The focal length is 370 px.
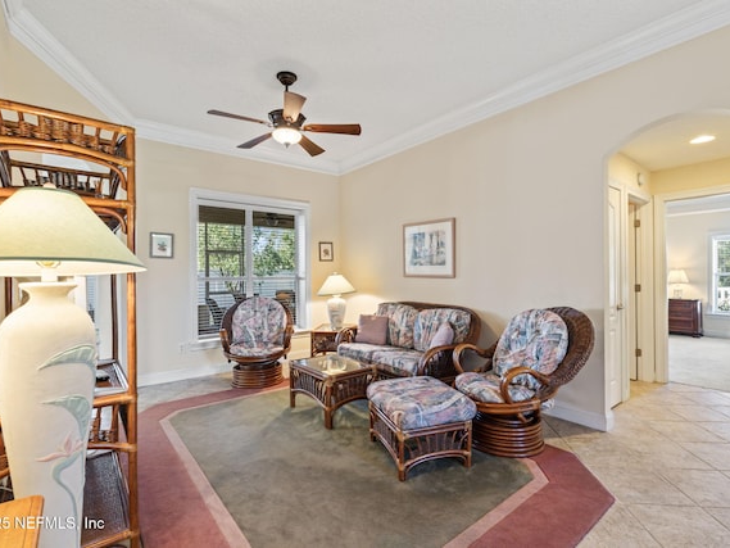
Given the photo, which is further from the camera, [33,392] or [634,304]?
[634,304]

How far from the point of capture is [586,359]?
2.78m

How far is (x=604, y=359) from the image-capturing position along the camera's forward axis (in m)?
2.97

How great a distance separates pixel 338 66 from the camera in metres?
3.15

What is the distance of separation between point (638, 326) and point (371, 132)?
13.1 ft

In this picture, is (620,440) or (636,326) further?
(636,326)

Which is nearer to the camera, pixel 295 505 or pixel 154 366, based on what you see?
pixel 295 505

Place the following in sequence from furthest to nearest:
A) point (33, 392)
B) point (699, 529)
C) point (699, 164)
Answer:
point (699, 164)
point (699, 529)
point (33, 392)

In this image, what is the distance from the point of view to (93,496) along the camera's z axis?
204cm

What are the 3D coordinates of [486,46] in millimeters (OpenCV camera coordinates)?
(949, -1763, 2858)

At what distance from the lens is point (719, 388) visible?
160 inches

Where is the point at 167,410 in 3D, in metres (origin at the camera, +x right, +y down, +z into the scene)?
(-1.91, 1.32, 3.63)

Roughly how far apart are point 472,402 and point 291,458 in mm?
1336

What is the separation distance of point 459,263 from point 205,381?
3.34 meters

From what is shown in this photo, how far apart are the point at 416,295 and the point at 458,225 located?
3.49ft

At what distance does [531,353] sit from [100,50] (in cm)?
414

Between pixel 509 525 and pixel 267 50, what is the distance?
3.55 metres

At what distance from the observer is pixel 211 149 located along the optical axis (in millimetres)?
4838

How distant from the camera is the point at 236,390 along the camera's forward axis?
4.19 meters

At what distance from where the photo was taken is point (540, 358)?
111 inches

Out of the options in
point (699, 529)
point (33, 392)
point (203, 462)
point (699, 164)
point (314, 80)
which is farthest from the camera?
point (699, 164)

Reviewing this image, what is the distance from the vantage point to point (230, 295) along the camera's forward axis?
203 inches

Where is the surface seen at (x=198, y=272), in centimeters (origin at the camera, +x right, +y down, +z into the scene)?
(-216, -2, 486)
